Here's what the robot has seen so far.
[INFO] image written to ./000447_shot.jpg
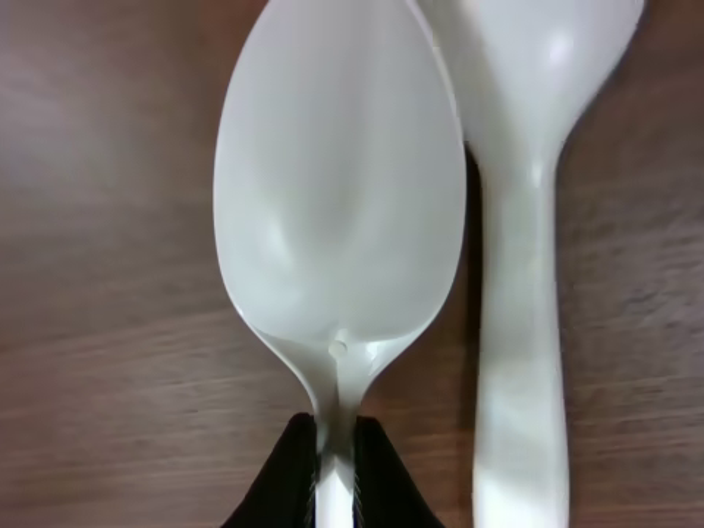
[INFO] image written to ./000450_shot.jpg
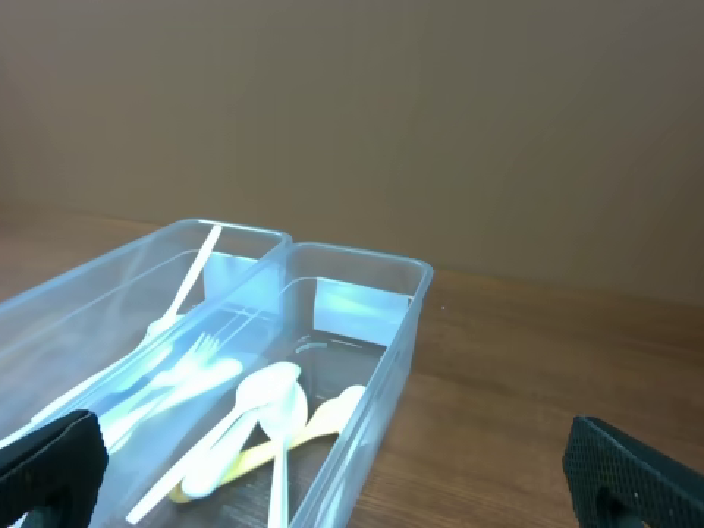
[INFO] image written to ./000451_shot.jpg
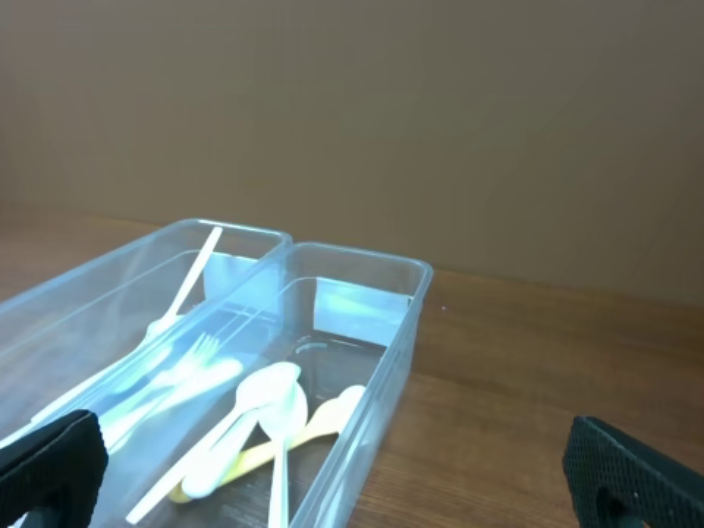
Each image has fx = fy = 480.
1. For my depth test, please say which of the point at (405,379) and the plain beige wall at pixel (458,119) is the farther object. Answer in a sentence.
When the point at (405,379) and the plain beige wall at pixel (458,119) are compared by camera distance, the farther is the plain beige wall at pixel (458,119).
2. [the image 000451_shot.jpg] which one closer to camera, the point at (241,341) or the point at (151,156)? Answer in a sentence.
Of the point at (241,341) and the point at (151,156), the one in front from the camera's view is the point at (241,341).
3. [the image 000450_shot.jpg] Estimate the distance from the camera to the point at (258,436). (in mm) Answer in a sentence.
In camera coordinates, the point at (258,436) has a depth of 339 millimetres.
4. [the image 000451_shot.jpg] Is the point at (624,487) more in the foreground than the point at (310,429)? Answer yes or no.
yes
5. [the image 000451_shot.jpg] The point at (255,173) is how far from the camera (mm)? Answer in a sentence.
Along the camera's viewing axis, the point at (255,173) is 665 millimetres out.
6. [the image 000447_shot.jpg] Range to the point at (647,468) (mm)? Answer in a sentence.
The camera is separated from the point at (647,468) by 114 millimetres.
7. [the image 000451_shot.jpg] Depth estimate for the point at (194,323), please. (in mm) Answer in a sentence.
Looking through the camera, the point at (194,323) is about 344 millimetres away.
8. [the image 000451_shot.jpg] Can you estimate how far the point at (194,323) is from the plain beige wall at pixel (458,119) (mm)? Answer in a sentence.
The actual distance between the plain beige wall at pixel (458,119) and the point at (194,323) is close to 380 millimetres.
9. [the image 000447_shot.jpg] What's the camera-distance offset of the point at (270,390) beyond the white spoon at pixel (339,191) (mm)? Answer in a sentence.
The camera's distance to the point at (270,390) is greater than its distance to the white spoon at pixel (339,191) by 30 millimetres.
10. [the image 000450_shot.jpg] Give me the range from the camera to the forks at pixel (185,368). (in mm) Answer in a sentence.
The camera sees the forks at pixel (185,368) at a depth of 404 millimetres.
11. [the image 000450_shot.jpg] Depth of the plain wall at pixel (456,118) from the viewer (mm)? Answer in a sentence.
The plain wall at pixel (456,118) lies at roughly 553 millimetres from the camera.
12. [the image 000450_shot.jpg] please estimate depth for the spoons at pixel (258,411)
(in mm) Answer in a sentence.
The range from the camera to the spoons at pixel (258,411) is 349 millimetres.
